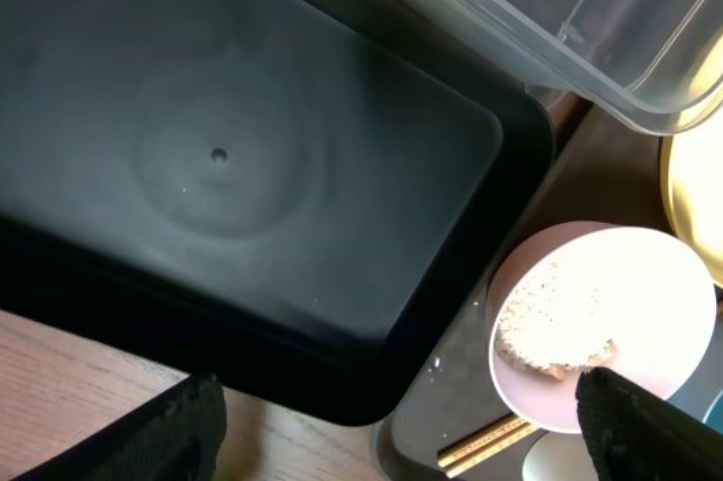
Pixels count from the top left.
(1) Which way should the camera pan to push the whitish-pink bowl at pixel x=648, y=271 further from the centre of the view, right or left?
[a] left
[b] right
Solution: [a] left
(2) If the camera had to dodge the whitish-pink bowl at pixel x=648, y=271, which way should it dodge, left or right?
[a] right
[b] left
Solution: [b] left
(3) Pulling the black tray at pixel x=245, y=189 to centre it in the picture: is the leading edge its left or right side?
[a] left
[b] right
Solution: [b] right
